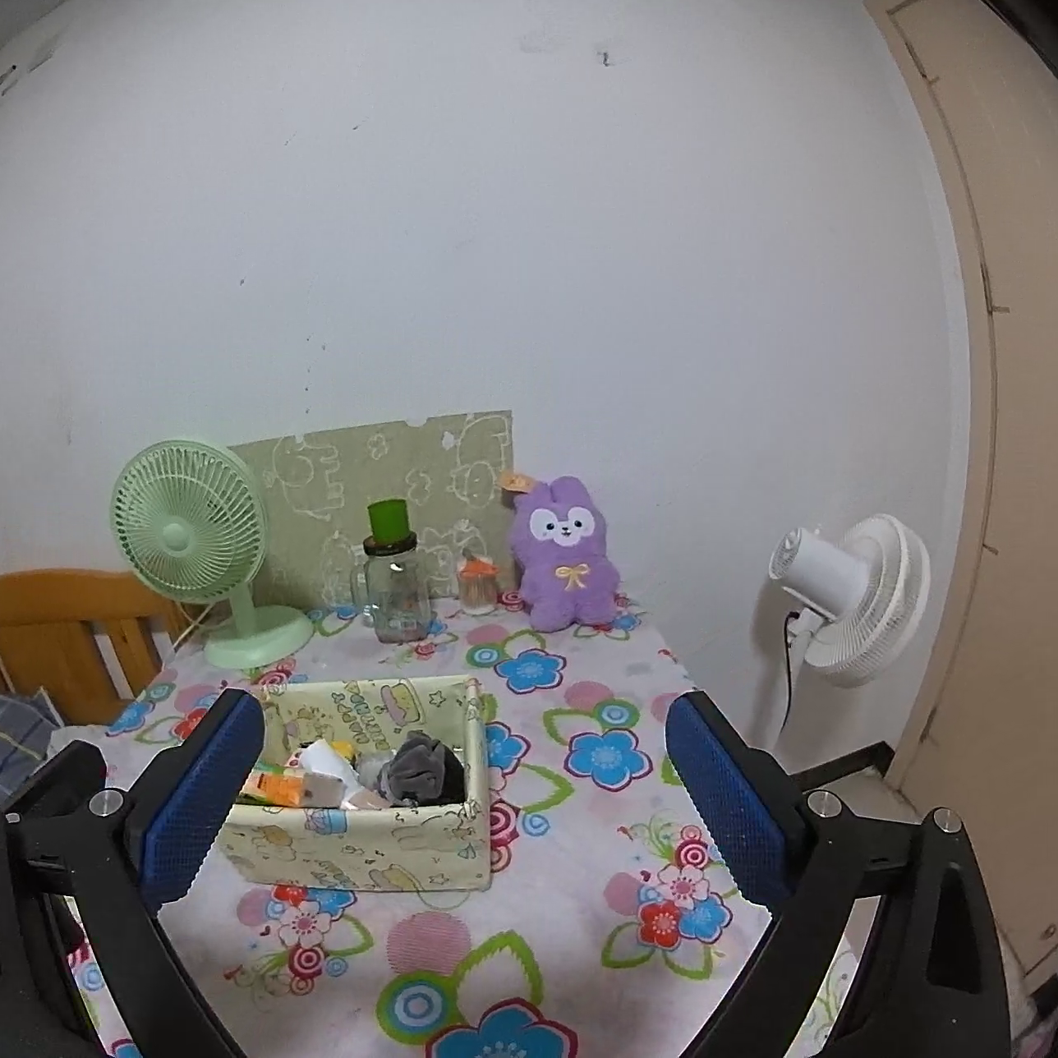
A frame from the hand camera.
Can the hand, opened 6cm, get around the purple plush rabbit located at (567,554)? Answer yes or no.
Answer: no
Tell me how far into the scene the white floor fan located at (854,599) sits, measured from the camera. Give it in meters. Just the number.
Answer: 0.602
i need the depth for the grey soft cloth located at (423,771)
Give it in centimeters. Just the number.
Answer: 33.1
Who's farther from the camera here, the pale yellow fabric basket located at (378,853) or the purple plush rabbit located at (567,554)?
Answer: purple plush rabbit
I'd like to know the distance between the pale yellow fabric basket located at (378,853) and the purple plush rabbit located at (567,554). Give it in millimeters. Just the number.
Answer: 466
